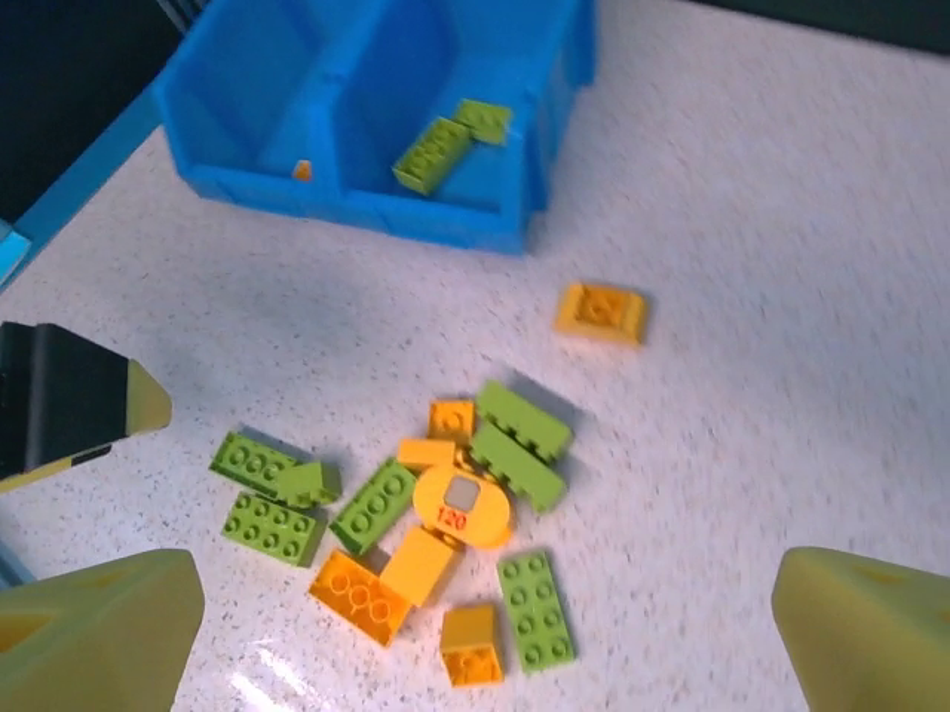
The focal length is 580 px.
In standard pixel coordinates, does the orange lego at pixel (351, 589) have a smaller x-coordinate than the green lego at pixel (542, 637)?
yes
If the image's left-right axis were kept as is, which side of the green lego at pixel (542, 637) would the orange lego at pixel (351, 589) be on: right or left?
left
